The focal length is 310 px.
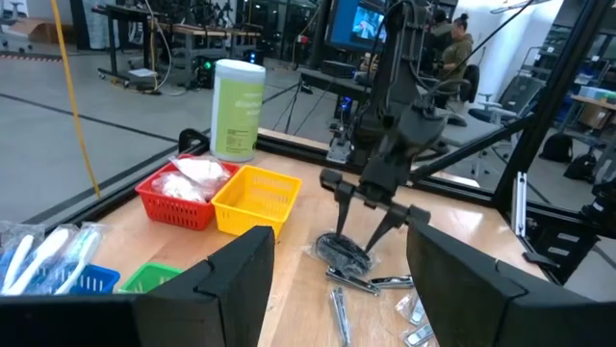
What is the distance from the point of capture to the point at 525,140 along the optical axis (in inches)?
27.80

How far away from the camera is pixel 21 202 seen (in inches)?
69.72

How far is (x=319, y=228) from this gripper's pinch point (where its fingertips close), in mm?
447

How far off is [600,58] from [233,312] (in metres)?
6.224

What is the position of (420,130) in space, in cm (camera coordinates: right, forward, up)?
(15.2, 43.2, 6.3)

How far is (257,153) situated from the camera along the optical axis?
31.66 inches

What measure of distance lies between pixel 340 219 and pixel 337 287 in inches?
4.30

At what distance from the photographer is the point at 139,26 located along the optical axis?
464.3 cm

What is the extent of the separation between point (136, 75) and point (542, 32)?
5.594 m

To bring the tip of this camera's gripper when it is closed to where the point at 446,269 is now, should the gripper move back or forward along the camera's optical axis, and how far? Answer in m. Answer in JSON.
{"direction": "back", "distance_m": 0.029}

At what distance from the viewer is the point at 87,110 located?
323.9cm

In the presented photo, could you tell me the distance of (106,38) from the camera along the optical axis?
5.095 meters

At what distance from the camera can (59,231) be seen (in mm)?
316

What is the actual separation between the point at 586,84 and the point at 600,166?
1.570 metres

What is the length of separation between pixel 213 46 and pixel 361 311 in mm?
5854

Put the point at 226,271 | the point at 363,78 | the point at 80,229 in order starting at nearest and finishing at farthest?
the point at 226,271, the point at 80,229, the point at 363,78

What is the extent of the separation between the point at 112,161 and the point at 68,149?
0.371 metres

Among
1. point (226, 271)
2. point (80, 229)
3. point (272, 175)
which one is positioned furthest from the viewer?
point (272, 175)

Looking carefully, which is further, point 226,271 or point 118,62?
point 118,62

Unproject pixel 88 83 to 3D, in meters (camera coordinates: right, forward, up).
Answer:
(-2.937, 4.074, 1.227)

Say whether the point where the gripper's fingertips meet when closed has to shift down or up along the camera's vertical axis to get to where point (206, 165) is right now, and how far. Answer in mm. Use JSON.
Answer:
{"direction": "up", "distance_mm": 38}

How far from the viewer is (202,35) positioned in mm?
4866

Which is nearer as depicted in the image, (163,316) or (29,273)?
(163,316)

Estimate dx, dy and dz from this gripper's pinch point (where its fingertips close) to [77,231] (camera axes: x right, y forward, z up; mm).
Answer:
(-253, 212, -39)

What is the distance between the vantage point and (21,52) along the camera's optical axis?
4.709 m

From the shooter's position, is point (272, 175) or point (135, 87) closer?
point (272, 175)

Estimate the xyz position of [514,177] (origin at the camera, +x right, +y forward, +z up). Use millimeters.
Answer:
(483, 733, -3)
